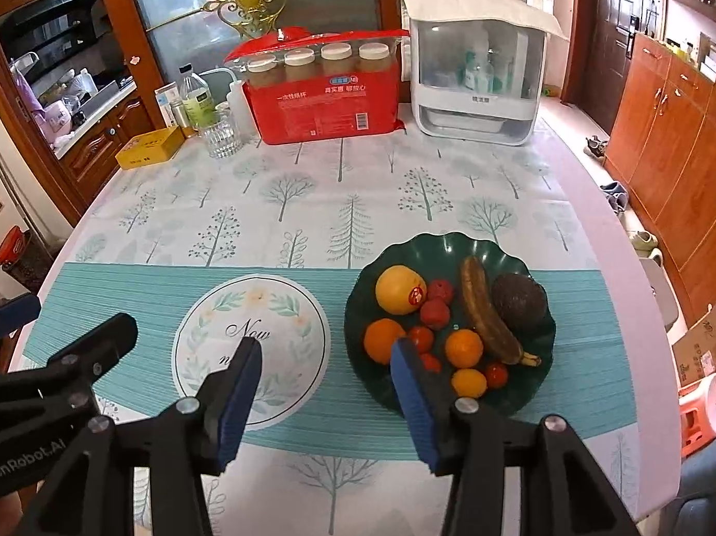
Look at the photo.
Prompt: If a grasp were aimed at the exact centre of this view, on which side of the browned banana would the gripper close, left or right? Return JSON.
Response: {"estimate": "left"}

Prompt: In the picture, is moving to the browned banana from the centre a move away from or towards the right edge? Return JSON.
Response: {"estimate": "towards"}

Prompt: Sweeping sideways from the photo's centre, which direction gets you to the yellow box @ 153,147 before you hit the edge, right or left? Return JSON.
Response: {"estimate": "left"}

